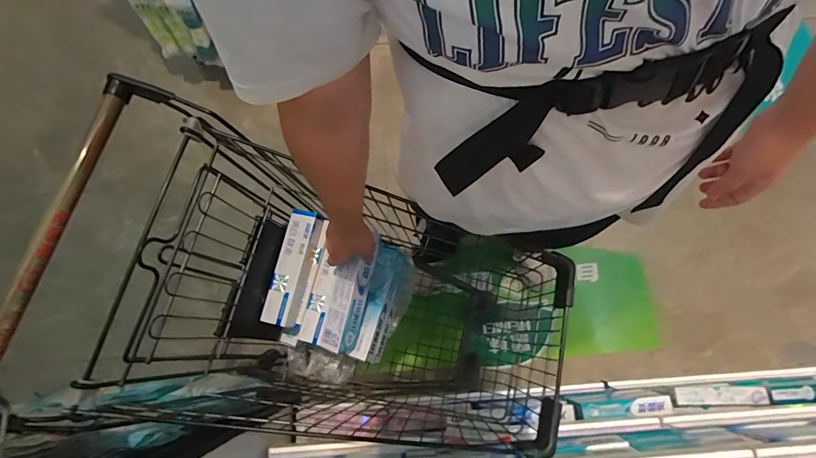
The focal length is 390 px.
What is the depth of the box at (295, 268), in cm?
77.1
